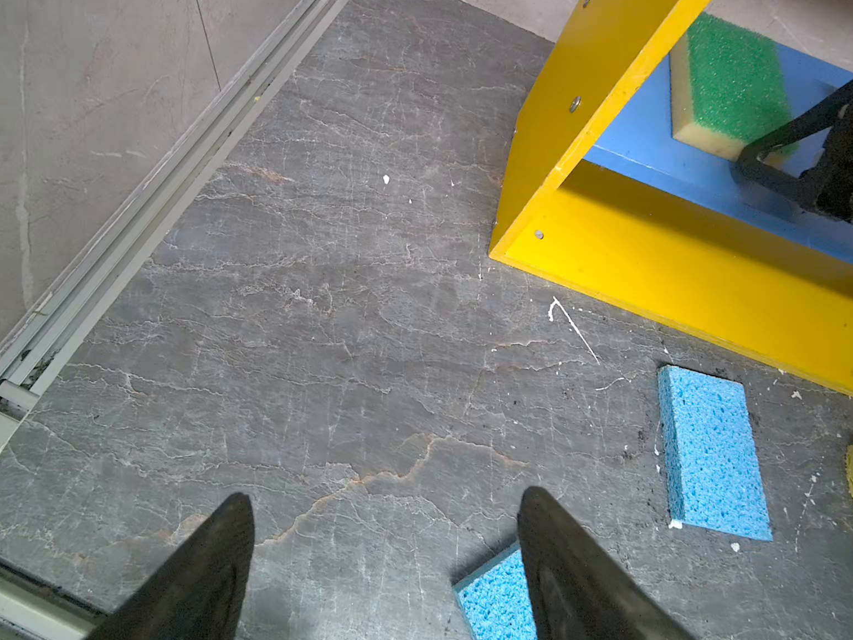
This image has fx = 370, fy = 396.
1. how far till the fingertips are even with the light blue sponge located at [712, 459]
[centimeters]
roughly 16.0 cm
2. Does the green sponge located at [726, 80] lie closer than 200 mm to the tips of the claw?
no
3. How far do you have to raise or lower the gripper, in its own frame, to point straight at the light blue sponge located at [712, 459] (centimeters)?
16.0 cm down
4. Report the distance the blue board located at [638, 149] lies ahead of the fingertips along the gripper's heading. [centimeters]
roughly 19.8 cm
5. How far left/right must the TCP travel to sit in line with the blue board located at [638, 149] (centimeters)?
16.8 cm to the right
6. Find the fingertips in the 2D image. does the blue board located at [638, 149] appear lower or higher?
higher
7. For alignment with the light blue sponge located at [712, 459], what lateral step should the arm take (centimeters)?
27.4 cm to the right
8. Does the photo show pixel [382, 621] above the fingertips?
no
